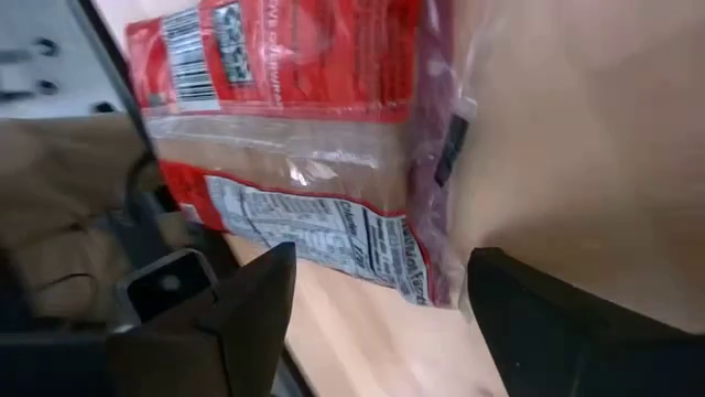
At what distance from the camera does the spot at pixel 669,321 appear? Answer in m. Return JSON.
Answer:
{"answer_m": 0.077}
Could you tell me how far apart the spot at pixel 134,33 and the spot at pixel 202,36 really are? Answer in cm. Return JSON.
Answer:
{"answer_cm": 5.7}
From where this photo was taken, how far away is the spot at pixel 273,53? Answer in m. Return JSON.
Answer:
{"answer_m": 0.098}
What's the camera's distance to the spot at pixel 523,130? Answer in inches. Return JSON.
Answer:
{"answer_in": 3.2}
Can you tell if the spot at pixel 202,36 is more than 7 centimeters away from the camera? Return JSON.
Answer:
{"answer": true}
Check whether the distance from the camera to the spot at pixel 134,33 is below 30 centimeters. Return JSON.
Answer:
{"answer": true}
